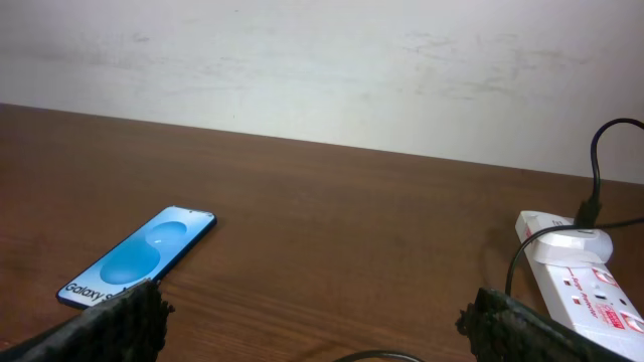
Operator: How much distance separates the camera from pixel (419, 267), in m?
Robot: 0.349
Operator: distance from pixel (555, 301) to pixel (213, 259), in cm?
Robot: 33.3
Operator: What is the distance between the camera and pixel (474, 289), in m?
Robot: 0.324
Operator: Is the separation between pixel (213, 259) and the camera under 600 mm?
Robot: yes
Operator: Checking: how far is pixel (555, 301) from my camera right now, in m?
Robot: 0.291
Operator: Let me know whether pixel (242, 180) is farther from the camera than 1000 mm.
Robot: no
